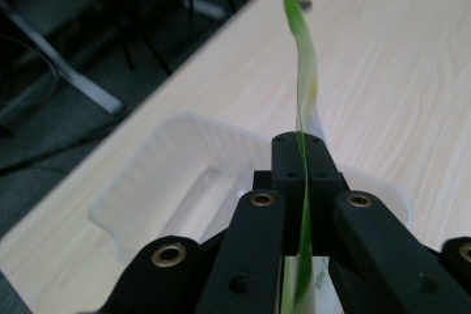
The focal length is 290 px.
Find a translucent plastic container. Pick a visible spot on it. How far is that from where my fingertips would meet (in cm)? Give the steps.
Where the fingertips would meet: at (301, 162), depth ~ 11.2 cm
Translucent plastic container: at (170, 195), depth ~ 32.3 cm
Ahead = object depth - fingertip depth = 32.3 - 11.2 = 21.1 cm
Right of the fingertips ~ -13.0 cm
Down from the fingertips ~ 4.2 cm
Distance = sqrt(ahead**2 + right**2 + down**2) = sqrt(21.1**2 + (-13.0)**2 + 4.2**2) = 25.1 cm
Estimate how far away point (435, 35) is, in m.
0.410
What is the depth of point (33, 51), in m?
1.645
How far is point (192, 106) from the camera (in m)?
0.404
